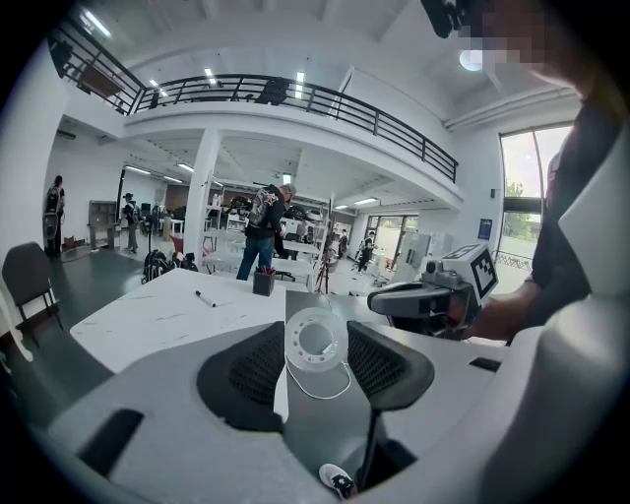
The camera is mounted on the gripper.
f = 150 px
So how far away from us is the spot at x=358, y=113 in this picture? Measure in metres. 2.17 m
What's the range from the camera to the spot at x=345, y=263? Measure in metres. 5.54 m
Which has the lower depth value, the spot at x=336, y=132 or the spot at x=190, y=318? the spot at x=190, y=318
